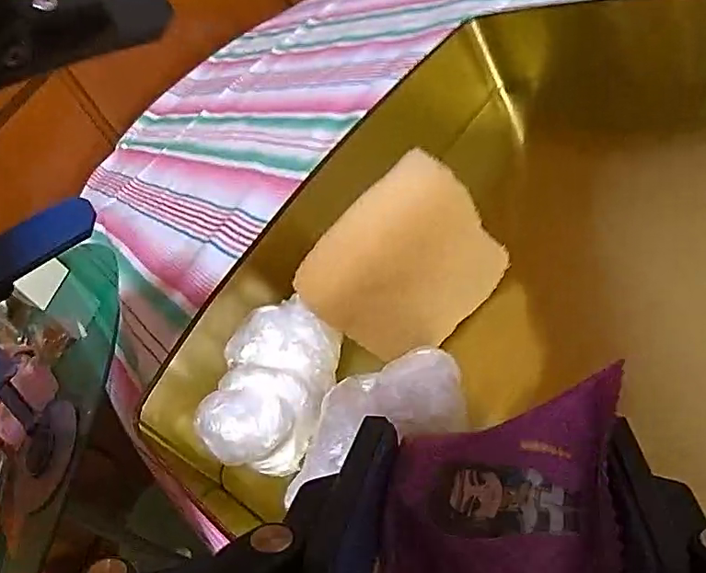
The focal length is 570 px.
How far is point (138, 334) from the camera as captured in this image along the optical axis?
13.43 inches

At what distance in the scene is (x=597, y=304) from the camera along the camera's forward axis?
0.189 meters

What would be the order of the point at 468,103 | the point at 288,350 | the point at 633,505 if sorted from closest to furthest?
1. the point at 633,505
2. the point at 288,350
3. the point at 468,103

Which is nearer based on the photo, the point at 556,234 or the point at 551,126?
the point at 556,234

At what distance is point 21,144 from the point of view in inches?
27.52

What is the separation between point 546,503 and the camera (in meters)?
0.089

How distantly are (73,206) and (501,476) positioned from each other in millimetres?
191

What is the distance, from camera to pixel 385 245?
188 millimetres

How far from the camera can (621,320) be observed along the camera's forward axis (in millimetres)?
179

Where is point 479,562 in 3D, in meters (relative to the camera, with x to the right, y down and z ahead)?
(0.020, 0.048, 0.087)

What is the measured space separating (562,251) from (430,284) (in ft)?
0.200

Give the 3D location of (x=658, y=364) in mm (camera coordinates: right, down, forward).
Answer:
(97, 26, 162)

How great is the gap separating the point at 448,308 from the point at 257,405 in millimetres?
77

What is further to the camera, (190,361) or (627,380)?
(190,361)

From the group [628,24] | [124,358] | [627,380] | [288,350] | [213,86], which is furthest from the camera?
[213,86]

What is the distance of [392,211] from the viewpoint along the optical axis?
0.190 meters

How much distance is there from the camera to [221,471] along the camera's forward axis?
0.705 ft

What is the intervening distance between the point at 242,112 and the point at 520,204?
0.372 meters

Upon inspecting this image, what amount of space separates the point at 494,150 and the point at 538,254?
8.2 centimetres

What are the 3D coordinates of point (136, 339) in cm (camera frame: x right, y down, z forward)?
(-13.9, 3.3, 34.0)

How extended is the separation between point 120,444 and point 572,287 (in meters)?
0.284

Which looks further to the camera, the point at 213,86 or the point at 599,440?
the point at 213,86

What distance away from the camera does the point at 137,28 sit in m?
0.121
